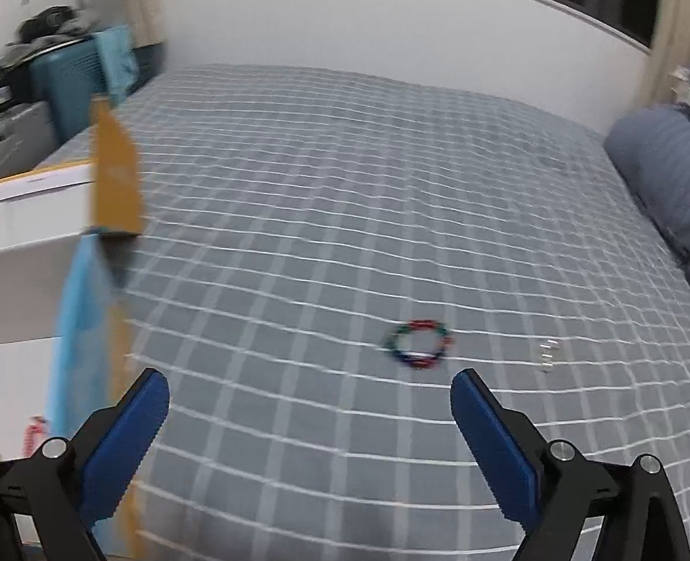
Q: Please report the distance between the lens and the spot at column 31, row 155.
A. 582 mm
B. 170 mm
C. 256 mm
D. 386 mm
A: A.
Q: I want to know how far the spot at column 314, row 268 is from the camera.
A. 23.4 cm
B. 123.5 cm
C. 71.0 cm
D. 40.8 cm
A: D.
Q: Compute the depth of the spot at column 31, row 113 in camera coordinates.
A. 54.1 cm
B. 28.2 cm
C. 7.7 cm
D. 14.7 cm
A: A.
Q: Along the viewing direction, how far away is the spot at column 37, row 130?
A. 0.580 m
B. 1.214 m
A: A.
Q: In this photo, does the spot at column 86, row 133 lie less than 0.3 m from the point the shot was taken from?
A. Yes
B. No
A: B.
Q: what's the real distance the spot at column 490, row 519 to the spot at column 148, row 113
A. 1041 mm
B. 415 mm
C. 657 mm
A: A.
